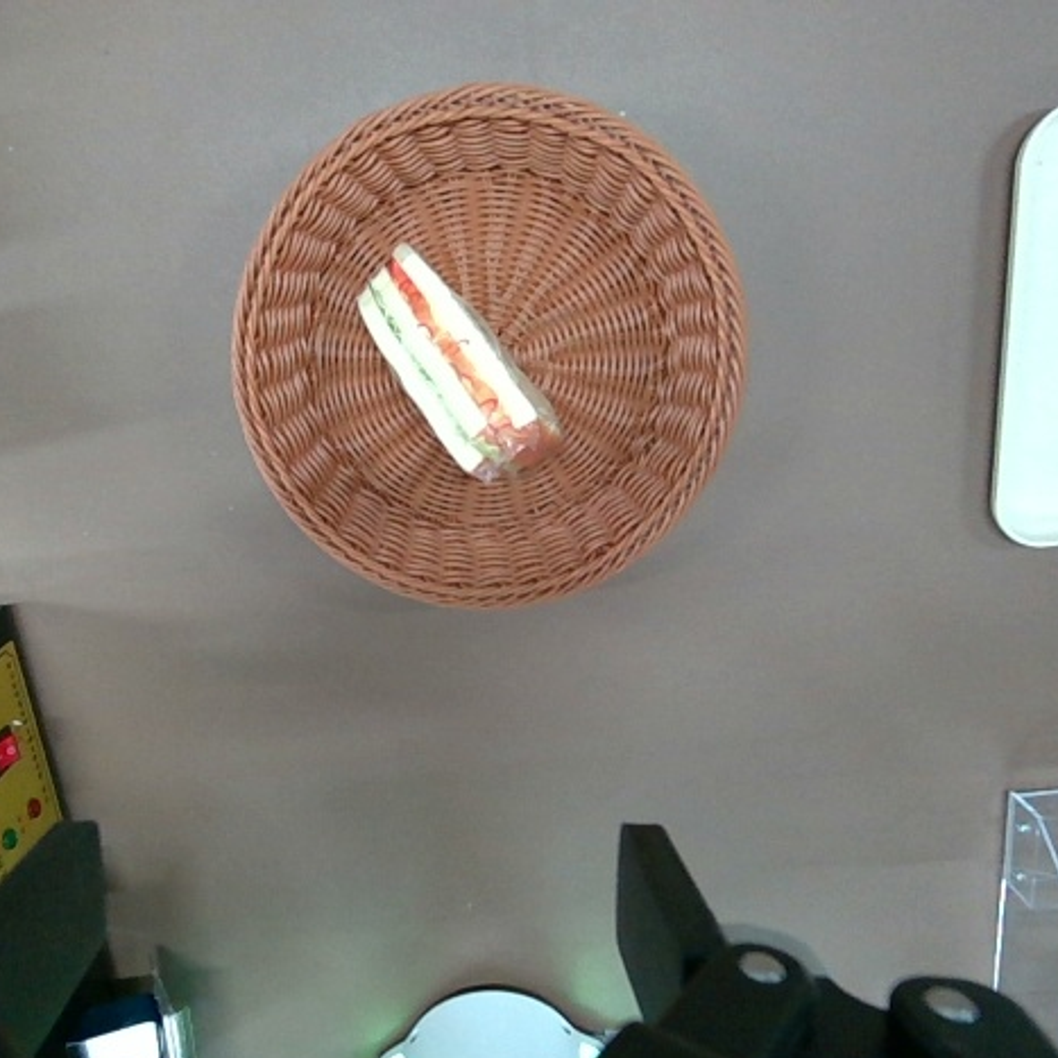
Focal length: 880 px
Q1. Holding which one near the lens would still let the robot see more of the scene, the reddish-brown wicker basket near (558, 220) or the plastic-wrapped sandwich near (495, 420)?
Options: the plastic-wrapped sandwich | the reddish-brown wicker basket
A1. the plastic-wrapped sandwich

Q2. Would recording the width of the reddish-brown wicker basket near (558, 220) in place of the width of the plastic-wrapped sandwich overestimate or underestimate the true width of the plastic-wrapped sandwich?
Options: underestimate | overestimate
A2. overestimate

